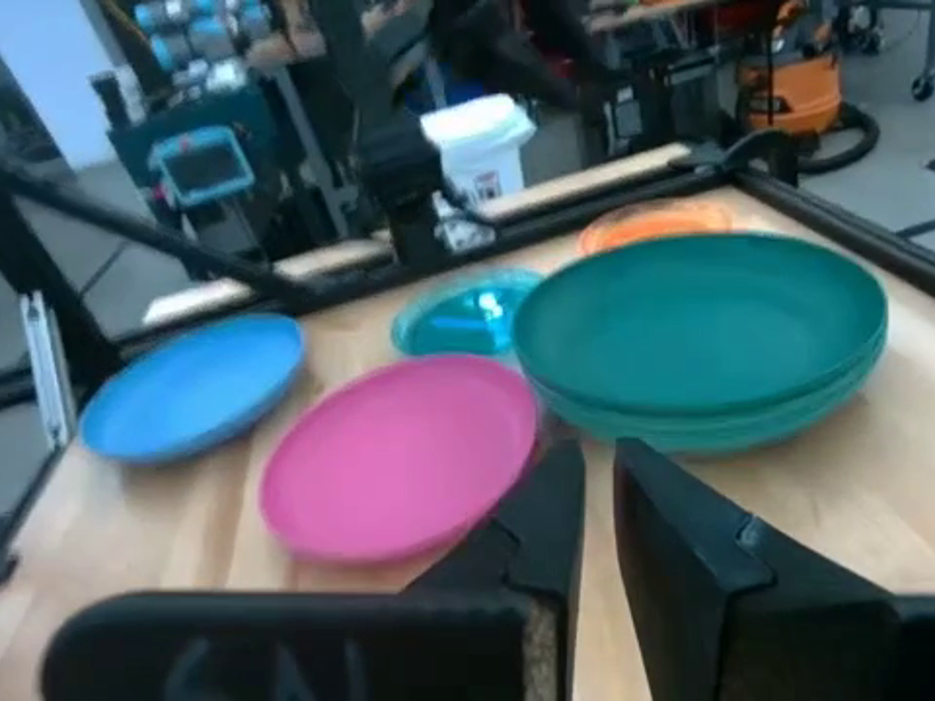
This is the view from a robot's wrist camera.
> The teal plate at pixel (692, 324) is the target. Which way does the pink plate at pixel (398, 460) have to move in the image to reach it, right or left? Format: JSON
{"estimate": "right"}
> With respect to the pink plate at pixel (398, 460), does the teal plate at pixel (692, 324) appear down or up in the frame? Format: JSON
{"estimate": "up"}
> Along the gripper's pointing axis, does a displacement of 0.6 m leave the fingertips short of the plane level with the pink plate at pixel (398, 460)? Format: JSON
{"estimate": false}
